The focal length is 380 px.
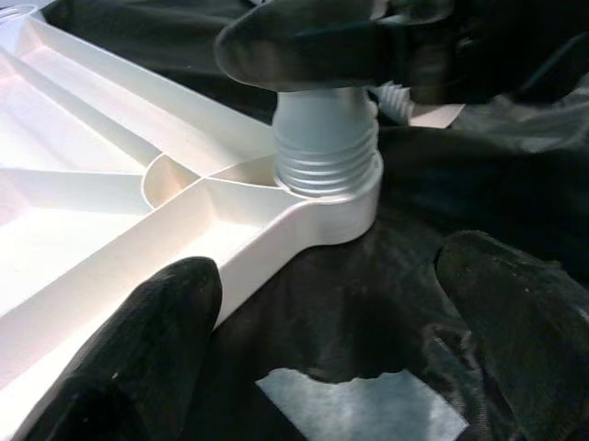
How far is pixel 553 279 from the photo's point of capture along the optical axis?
0.07 meters

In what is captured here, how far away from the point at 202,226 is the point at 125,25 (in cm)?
31.6

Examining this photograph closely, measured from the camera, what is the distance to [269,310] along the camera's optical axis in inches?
6.31

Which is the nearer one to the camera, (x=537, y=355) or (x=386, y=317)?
(x=537, y=355)

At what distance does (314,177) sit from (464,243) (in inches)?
3.12

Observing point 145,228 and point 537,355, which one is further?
point 145,228

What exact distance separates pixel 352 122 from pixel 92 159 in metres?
0.17

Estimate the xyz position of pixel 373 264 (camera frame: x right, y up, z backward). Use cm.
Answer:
(3.3, -2.1, -17.3)

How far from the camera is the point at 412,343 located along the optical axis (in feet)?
0.48

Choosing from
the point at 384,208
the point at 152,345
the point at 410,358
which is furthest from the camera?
the point at 384,208

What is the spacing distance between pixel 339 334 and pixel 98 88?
26.3 centimetres

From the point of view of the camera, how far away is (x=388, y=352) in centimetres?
14.6

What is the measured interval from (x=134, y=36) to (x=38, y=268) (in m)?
0.28

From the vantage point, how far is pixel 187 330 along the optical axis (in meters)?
0.08

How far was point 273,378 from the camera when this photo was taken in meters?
0.14

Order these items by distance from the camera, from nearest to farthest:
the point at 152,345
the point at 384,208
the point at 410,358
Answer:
the point at 152,345 < the point at 410,358 < the point at 384,208

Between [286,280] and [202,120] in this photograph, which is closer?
[286,280]

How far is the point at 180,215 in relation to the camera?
175 millimetres

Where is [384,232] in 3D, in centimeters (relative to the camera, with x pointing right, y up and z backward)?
(4.1, -0.6, -18.4)

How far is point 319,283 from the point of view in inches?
6.63

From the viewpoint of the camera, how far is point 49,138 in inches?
9.79

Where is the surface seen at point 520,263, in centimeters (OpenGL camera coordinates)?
(4.4, -0.9, -7.5)

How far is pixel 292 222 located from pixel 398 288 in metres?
0.06
